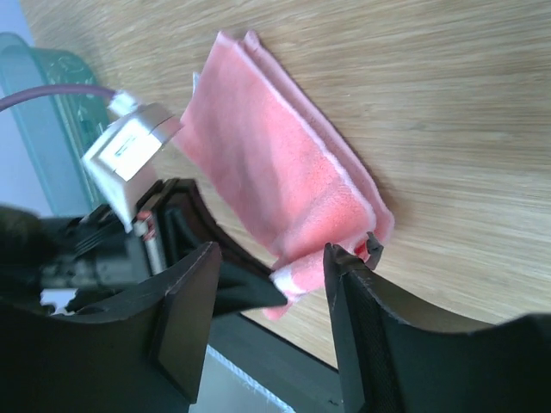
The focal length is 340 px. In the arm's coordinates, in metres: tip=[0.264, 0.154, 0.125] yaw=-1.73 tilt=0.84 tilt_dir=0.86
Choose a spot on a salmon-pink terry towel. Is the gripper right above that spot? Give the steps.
Salmon-pink terry towel: at (278, 163)
Spot straight below the gripper: (390, 177)
Error right in the image ≈ -0.084 m
Error up in the image ≈ -0.005 m (measured parallel to the ground, though from here the point appears above the landing spot)
Image right, in the arm's axes = (cos(yaw), sin(yaw)) = (cos(-1.73), sin(-1.73)) = (-0.159, -0.987)
Image up, in the arm's axes = (-sin(yaw), cos(yaw)) = (0.987, -0.159)
Move = error right × image right + error up × image up = -0.084 × (-0.159, -0.987) + (-0.005) × (0.987, -0.159) = (0.008, 0.084) m
Target = tip + move = (0.264, 0.154) + (0.008, 0.084) = (0.272, 0.238) m
Distance to move = √(0.008² + 0.084²) = 0.084 m
Lined up (within 0.02 m)? 0.084 ≥ 0.02, so no
